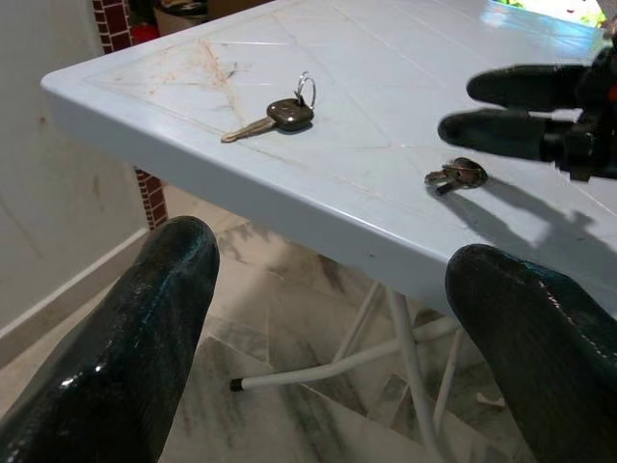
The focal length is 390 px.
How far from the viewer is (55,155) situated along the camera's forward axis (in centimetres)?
82.0

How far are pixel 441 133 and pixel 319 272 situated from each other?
944 mm

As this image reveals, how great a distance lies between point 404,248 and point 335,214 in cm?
4.5

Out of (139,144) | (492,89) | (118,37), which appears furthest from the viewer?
(118,37)

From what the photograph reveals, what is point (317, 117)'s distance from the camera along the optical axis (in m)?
0.325

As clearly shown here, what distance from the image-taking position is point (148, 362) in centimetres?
6.3

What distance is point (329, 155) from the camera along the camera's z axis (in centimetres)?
28.3

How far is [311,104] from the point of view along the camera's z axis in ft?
1.097

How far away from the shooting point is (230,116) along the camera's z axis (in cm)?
31.1

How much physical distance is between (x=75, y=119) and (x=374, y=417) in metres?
0.830

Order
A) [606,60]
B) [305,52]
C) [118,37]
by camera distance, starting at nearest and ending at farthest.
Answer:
[606,60], [305,52], [118,37]

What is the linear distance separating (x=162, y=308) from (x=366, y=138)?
0.866ft

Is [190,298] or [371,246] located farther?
[371,246]

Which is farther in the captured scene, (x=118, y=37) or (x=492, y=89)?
(x=118, y=37)

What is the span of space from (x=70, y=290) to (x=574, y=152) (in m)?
1.062

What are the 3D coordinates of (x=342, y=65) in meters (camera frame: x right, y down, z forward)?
(0.037, -0.178, 0.418)

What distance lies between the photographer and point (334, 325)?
1.022 m

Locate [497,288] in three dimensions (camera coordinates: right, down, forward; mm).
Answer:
(40, 12, 82)

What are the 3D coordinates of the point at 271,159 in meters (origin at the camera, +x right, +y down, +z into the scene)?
(-0.025, -0.049, 0.272)

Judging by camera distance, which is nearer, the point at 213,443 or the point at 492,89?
the point at 492,89

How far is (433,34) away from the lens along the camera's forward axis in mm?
549

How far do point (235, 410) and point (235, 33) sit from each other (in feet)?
2.479

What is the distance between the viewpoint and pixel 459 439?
0.855 meters
